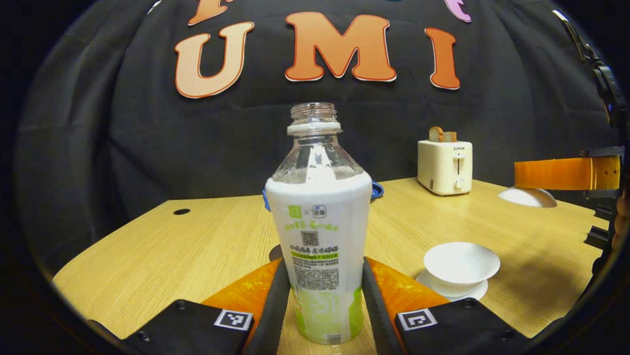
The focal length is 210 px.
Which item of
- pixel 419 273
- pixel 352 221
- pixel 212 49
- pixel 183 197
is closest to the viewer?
pixel 352 221

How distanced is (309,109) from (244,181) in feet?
1.981

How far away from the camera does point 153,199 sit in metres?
0.645

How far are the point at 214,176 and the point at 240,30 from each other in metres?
0.596

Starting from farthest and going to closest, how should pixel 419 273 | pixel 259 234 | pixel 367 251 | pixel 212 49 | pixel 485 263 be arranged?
pixel 212 49, pixel 259 234, pixel 367 251, pixel 419 273, pixel 485 263

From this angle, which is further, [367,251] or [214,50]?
[214,50]

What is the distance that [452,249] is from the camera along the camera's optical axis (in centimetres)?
17.6

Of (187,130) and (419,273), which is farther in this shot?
(187,130)

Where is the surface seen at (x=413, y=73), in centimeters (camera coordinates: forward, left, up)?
(58.2, -34.1, 40.8)

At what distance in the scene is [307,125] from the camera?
0.102m

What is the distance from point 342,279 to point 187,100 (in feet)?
2.401

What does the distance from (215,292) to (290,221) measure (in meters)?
0.215

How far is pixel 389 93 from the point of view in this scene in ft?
1.975

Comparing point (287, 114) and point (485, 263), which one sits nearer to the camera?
point (485, 263)

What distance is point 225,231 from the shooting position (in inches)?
15.87

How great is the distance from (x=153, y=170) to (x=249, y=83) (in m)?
0.510

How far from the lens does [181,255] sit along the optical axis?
29.1cm

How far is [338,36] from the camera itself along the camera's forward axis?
1.749 ft

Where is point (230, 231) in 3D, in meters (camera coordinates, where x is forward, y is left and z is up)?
(0.404, 0.180, -0.131)

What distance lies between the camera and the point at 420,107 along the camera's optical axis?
0.615 metres

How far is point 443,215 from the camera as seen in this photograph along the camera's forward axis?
0.378 m

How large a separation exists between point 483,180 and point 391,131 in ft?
1.528

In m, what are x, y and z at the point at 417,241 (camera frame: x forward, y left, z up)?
(0.296, -0.166, -0.120)
